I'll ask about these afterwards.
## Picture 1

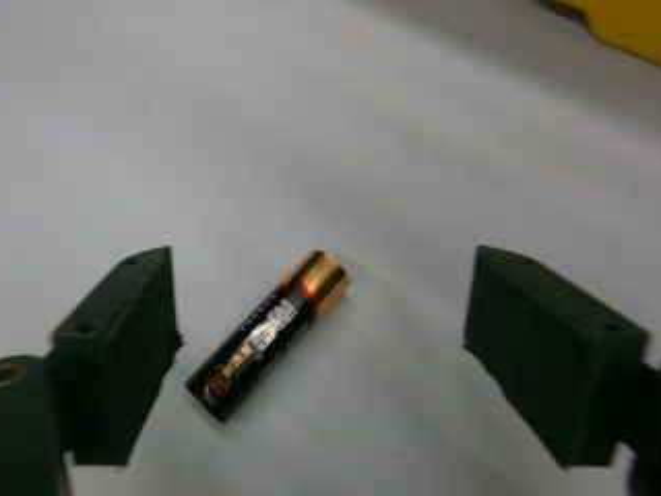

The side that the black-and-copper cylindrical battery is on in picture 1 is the left.
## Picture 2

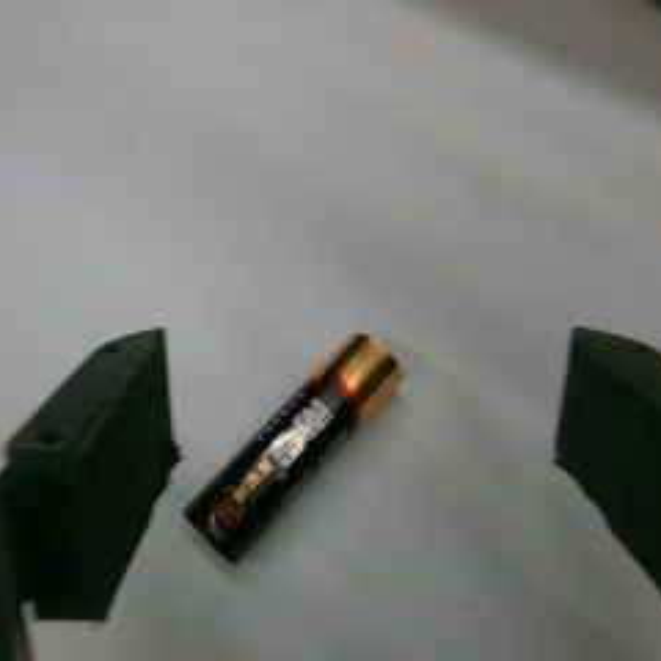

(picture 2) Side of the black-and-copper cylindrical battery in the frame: left.
